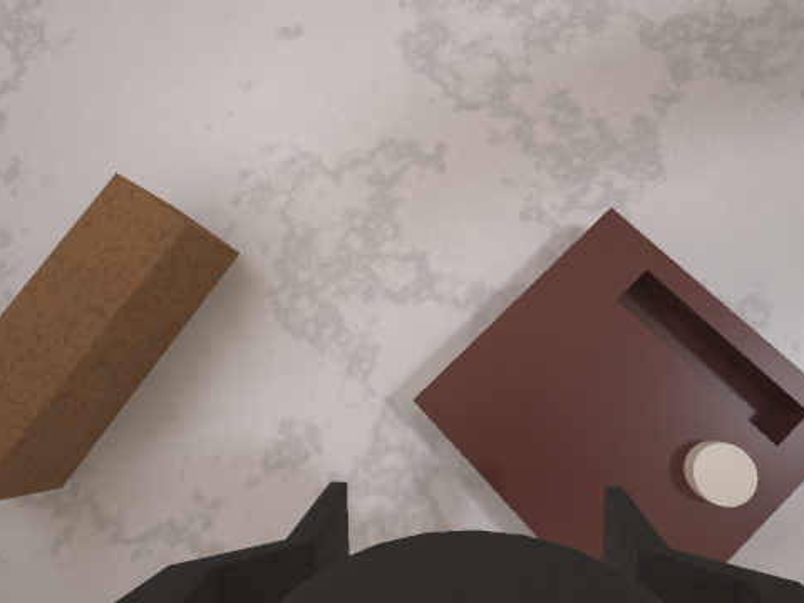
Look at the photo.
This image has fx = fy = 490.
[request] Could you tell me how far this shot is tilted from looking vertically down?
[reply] approx. 17°
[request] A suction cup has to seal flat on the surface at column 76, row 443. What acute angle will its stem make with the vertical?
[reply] approx. 90°
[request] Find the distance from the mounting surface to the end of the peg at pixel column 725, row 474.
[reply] approx. 0.3 inches
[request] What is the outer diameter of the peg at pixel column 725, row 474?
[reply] approx. 0.8 inches
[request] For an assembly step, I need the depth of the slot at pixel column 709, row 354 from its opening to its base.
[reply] approx. 0.7 inches
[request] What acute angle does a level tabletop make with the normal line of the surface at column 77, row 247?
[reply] approx. 90°
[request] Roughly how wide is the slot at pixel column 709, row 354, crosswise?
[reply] approx. 0.7 inches
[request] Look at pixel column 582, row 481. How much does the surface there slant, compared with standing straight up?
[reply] approx. 90°
